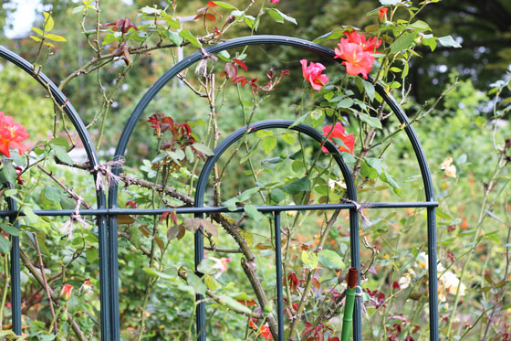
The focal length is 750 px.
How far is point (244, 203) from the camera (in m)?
1.194
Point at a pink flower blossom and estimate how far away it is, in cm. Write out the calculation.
Pixel: (354, 58)
Opposite edges: (338, 44), (370, 71)
Size in pixels = √((370 − 338)² + (71 − 44)²) = 42 px
Real size ≈ 6.5 cm
Depth = focal length × real size ÷ size in pixels = 750 × 6.5 ÷ 42 = 116.1 cm
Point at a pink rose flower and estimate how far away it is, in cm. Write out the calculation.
Pixel: (340, 136)
Opposite edges: (324, 126), (353, 148)
Size in pixels = √((353 − 324)² + (148 − 126)²) = 36 px
Real size ≈ 6.1 cm
Depth = focal length × real size ÷ size in pixels = 750 × 6.1 ÷ 36 = 127.1 cm
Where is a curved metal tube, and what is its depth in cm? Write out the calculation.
Pixel: (319, 52)
Opposite edges: (139, 104), (432, 200)
Size in pixels = √((432 − 139)² + (200 − 104)²) = 308 px
Real size ≈ 50.2 cm
Depth = focal length × real size ÷ size in pixels = 750 × 50.2 ÷ 308 = 122.2 cm
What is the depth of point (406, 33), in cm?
121.2
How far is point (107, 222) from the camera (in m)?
1.184
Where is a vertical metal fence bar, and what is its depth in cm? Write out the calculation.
Pixel: (15, 274)
Opposite edges: (11, 197), (16, 335)
Size in pixels = √((16 − 11)² + (335 − 197)²) = 138 px
Real size ≈ 21.3 cm
Depth = focal length × real size ÷ size in pixels = 750 × 21.3 ÷ 138 = 115.8 cm
